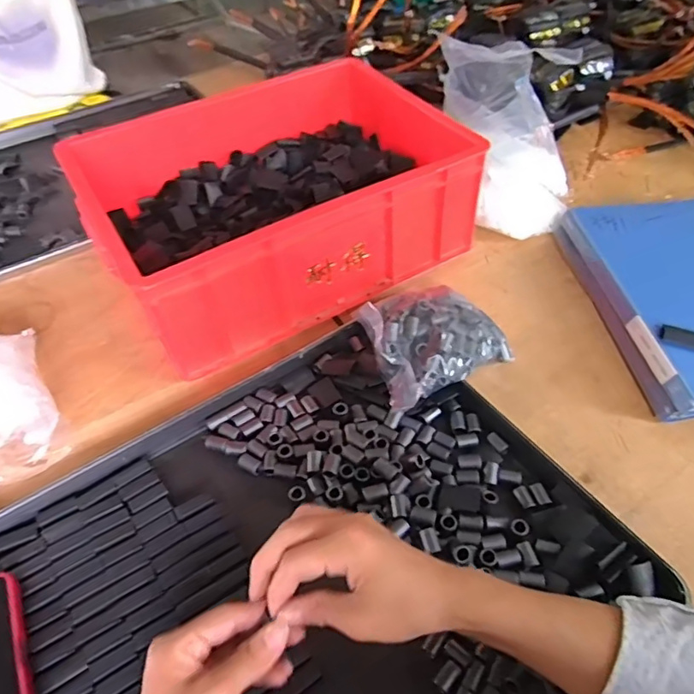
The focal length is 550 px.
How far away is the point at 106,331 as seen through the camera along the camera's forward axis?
0.652 meters

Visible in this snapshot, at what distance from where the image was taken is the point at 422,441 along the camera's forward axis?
506 millimetres

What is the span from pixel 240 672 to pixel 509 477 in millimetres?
268

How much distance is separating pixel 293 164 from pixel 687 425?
1.845 ft

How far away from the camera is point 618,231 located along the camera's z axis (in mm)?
667

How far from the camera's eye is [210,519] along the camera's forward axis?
46.9 centimetres

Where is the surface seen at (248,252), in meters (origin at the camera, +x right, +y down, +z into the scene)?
(-0.092, -0.089, 0.524)

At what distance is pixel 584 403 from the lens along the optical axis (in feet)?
1.747

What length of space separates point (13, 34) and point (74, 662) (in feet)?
3.581

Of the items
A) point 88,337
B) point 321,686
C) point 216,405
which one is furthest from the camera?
point 88,337

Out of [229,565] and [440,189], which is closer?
[229,565]

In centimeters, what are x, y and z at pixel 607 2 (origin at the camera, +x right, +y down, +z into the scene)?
(52.6, -69.3, 109.2)

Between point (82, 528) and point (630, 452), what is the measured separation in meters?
0.492

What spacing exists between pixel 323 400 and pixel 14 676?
315mm

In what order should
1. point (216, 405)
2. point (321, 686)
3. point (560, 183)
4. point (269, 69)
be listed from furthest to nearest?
point (269, 69) > point (560, 183) > point (216, 405) > point (321, 686)

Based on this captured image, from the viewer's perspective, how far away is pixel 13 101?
111.2cm

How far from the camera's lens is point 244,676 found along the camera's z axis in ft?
1.075

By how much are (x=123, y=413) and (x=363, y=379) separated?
0.247 meters

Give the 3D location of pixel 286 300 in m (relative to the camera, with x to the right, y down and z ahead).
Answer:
(-0.064, -0.049, 0.585)

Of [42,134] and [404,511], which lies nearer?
[404,511]

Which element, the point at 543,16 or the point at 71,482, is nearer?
the point at 71,482

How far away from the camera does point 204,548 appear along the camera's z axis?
0.452 meters

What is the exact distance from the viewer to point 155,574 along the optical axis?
1.445 ft
